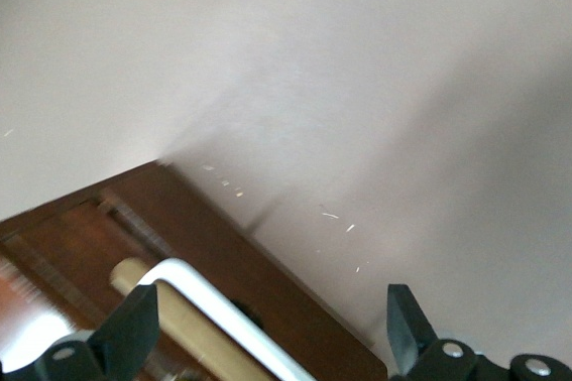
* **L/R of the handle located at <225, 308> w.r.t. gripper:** Left
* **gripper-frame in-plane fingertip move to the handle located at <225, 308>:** Left by 0.040 m and down by 0.061 m
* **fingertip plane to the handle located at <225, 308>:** 0.103 m
